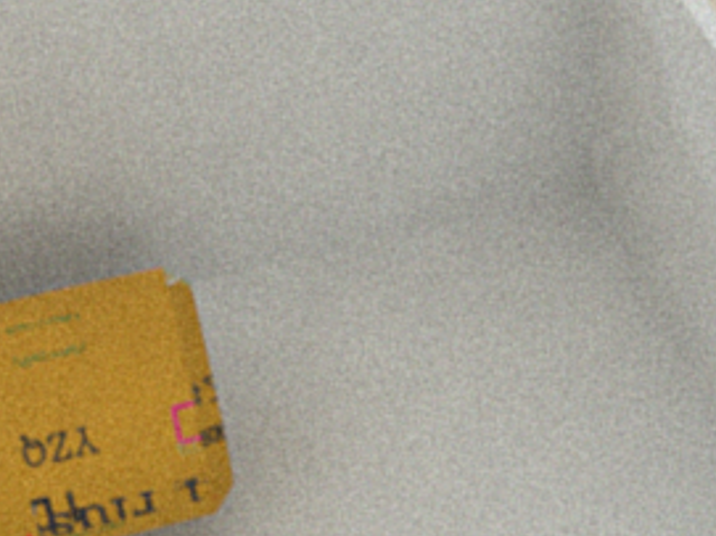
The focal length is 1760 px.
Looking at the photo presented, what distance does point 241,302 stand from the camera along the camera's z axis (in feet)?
1.74

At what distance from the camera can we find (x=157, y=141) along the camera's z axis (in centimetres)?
50.0

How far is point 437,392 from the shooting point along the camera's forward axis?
49.8 centimetres

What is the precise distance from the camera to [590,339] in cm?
50.8

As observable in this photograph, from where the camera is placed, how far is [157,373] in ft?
1.41

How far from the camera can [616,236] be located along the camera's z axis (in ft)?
1.76

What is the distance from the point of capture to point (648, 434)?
48.0cm

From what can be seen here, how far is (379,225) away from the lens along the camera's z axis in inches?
21.30

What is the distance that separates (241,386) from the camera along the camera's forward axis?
1.659 feet
